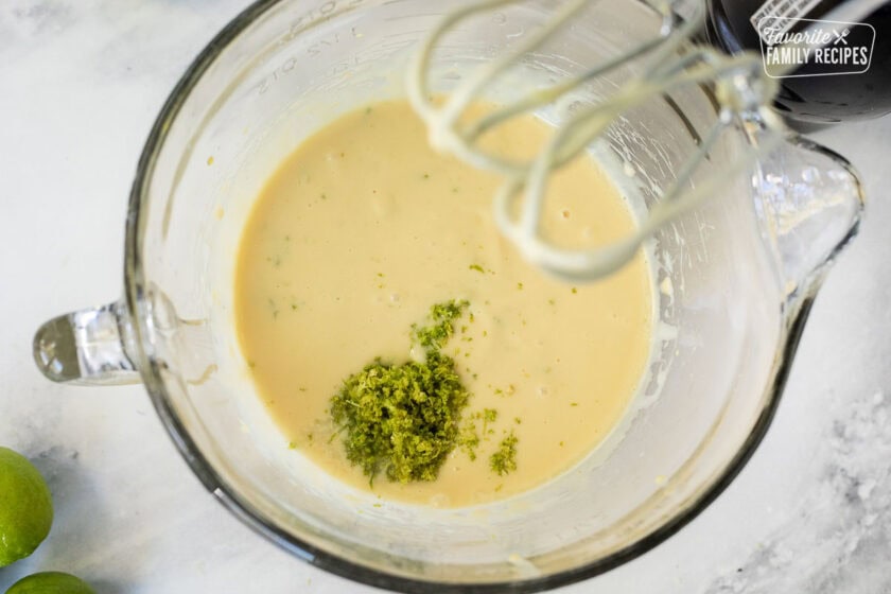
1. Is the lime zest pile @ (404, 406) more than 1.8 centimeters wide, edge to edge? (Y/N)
Y.
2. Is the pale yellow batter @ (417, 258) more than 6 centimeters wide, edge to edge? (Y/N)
Y.
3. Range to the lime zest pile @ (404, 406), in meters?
0.453 meters.
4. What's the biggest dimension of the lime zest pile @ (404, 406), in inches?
2.7 inches.
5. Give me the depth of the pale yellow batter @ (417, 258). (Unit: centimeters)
46.7 centimeters.
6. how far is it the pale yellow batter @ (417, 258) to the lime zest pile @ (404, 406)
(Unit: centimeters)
5.3 centimeters.
